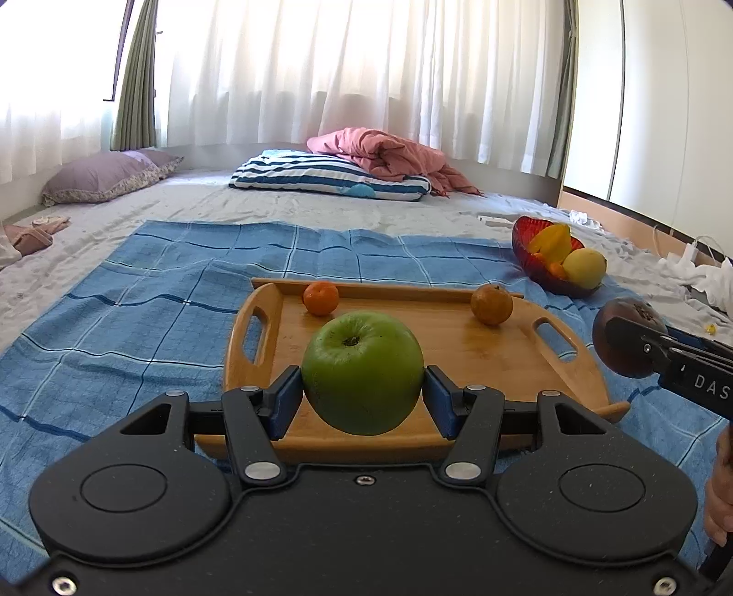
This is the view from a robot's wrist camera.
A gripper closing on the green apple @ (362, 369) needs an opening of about 4.9cm.
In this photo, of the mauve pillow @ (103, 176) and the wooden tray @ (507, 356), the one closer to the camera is the wooden tray.
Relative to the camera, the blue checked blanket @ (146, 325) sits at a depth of 31.2cm.
